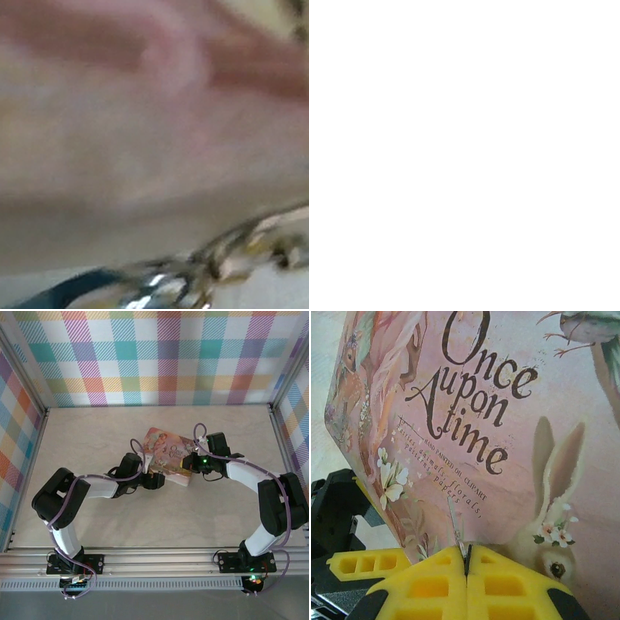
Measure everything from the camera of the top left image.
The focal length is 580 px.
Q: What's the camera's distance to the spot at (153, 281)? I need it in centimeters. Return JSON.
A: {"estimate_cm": 7.5}
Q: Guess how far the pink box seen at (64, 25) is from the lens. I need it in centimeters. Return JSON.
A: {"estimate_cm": 4.4}
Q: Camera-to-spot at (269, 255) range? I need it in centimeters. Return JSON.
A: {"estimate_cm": 6.7}
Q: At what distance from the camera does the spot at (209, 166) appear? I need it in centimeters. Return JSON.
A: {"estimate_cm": 4.9}
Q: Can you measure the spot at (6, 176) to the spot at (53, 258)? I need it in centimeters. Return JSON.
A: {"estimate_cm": 1.4}
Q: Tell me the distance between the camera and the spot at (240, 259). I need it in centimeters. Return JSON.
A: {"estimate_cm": 6.5}
